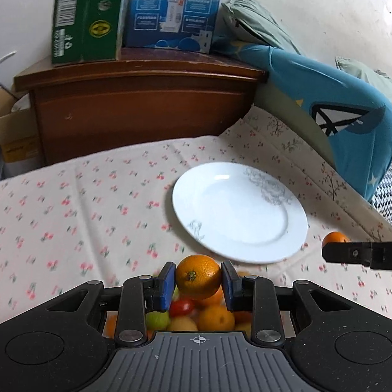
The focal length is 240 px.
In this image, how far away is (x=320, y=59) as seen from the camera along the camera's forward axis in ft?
2.817

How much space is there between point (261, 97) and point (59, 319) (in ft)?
1.721

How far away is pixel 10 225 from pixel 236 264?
30.9 centimetres

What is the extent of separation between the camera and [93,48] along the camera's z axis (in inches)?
11.79

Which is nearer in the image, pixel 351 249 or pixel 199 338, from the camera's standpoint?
pixel 199 338

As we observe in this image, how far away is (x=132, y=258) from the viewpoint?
0.832 ft

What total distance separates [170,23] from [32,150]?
48.1cm

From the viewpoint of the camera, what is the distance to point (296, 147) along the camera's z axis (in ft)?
1.296

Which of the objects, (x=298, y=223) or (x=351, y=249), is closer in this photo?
(x=351, y=249)

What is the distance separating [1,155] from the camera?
455 millimetres

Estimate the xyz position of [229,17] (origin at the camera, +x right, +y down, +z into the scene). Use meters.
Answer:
(0.078, -0.435, 0.446)

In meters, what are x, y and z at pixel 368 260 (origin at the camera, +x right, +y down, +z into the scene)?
(0.114, 0.041, 0.121)

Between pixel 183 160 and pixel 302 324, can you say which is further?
pixel 183 160

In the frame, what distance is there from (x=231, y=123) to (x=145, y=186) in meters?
0.272

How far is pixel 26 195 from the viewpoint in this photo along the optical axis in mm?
294

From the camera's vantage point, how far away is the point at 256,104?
0.496 m

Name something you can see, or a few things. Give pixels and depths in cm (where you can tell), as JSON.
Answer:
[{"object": "small orange", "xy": [336, 237]}, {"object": "dark wooden cabinet", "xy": [136, 103], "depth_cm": 40.4}, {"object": "green fruit", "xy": [157, 320], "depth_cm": 18.2}, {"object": "white plate", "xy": [238, 211], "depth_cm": 33.7}, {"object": "large orange", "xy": [197, 276], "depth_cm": 13.3}, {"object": "small red tomato", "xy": [181, 307], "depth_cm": 20.6}]

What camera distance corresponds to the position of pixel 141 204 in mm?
322
